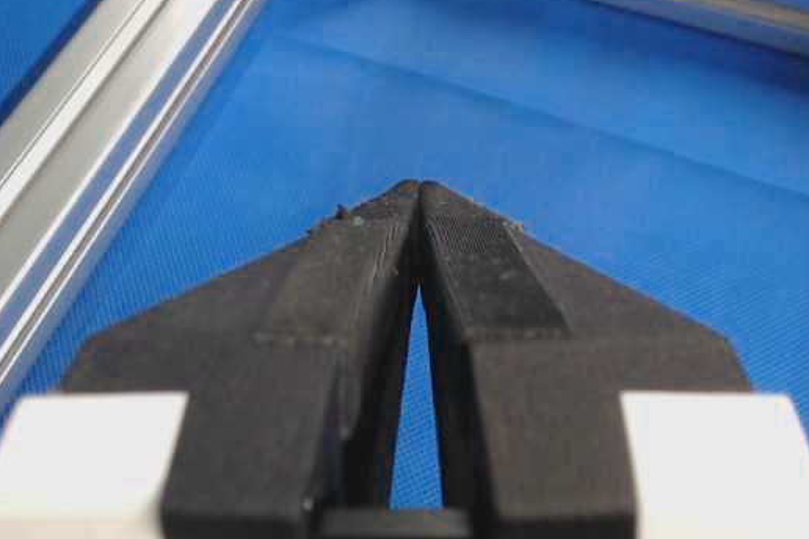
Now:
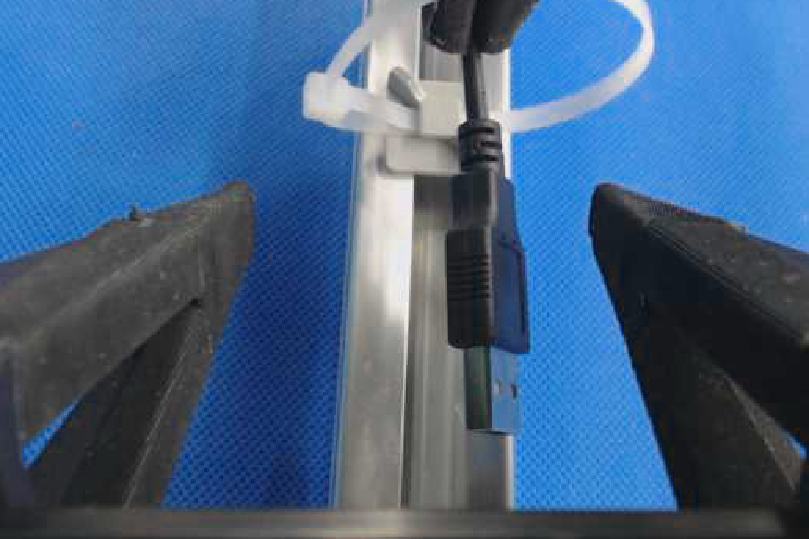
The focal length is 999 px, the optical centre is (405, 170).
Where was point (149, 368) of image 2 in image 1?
on the gripper
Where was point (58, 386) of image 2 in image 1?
on the gripper
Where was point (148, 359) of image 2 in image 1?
on the gripper
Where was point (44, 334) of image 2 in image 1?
on the gripper
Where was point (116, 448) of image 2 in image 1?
on the gripper
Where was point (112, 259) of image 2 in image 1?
on the gripper
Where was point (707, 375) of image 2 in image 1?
on the gripper
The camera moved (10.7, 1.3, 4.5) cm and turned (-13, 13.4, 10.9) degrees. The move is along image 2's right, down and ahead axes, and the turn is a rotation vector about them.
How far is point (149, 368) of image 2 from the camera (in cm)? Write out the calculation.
Same point in image 1: it moves with the camera, so can't triangulate
Depth: about 12.6 cm
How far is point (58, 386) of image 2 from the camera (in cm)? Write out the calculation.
Same point in image 1: it moves with the camera, so can't triangulate
Depth: about 8.9 cm
